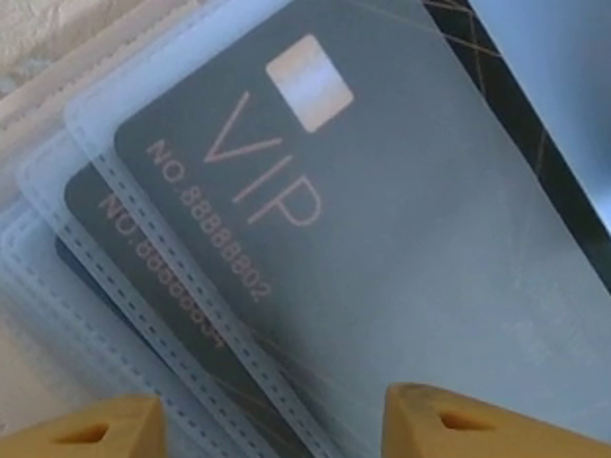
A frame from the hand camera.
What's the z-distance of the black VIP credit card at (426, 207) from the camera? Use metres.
~0.112 m

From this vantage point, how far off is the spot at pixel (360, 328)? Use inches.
~4.4 in

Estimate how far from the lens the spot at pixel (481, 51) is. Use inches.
~4.4 in

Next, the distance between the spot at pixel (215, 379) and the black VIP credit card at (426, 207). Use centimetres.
~3.8 cm

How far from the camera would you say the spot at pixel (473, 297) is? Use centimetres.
~11.7 cm

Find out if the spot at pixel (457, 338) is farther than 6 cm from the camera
yep

